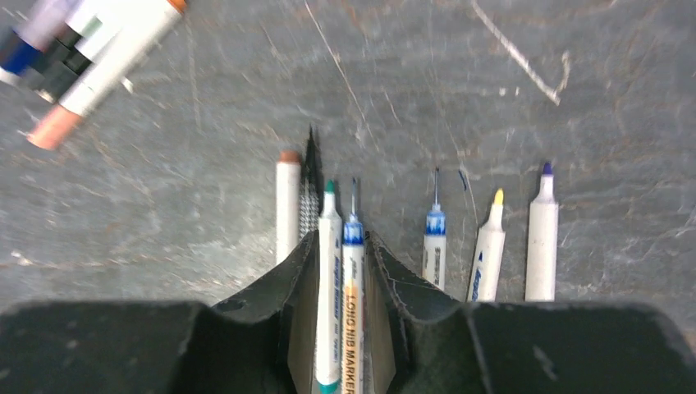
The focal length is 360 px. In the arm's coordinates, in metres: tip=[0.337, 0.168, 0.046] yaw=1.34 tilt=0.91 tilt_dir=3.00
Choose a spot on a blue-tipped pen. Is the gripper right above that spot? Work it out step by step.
Blue-tipped pen: at (352, 263)
Where the gripper would land: (351, 231)
Error right in the image ≈ 0.000 m
Error up in the image ≈ -0.016 m
Image right, in the arm's axes = (cos(yaw), sin(yaw)) = (cos(1.34), sin(1.34)) = (0.229, 0.973)
Image up, in the arm's axes = (-sin(yaw), cos(yaw)) = (-0.973, 0.229)
Move = error right × image right + error up × image up = 0.000 × (0.229, 0.973) + (-0.016) × (-0.973, 0.229) = (0.016, -0.004) m
Goal = tip + move = (0.337, 0.168) + (0.016, -0.004) = (0.353, 0.164) m
Distance to move = √(0.016² + (-0.004)²) = 0.016 m
Lined up (within 0.02 m)? 0.016 < 0.02, so yes
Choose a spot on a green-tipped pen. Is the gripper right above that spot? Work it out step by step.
Green-tipped pen: at (329, 246)
Where the gripper would land: (351, 231)
Error right in the image ≈ -0.012 m
Error up in the image ≈ -0.008 m
Image right, in the arm's axes = (cos(yaw), sin(yaw)) = (cos(1.34), sin(1.34)) = (0.229, 0.973)
Image up, in the arm's axes = (-sin(yaw), cos(yaw)) = (-0.973, 0.229)
Move = error right × image right + error up × image up = -0.012 × (0.229, 0.973) + (-0.008) × (-0.973, 0.229) = (0.005, -0.014) m
Goal = tip + move = (0.337, 0.168) + (0.005, -0.014) = (0.342, 0.154) m
Distance to move = √(0.005² + (-0.014)²) = 0.015 m
Lined up (within 0.02 m)? 0.015 < 0.02, so yes
